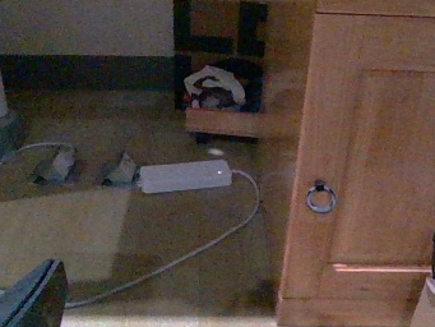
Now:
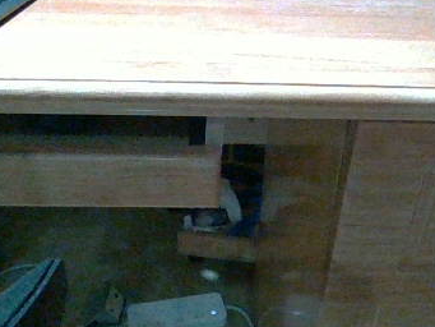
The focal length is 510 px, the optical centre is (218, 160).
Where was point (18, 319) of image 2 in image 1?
on the gripper
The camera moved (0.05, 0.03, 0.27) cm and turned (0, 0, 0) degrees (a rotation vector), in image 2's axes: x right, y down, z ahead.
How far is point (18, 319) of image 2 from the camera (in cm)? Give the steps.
Match in image 1: it moves with the camera, so can't triangulate
Depth by eye: about 8.2 cm
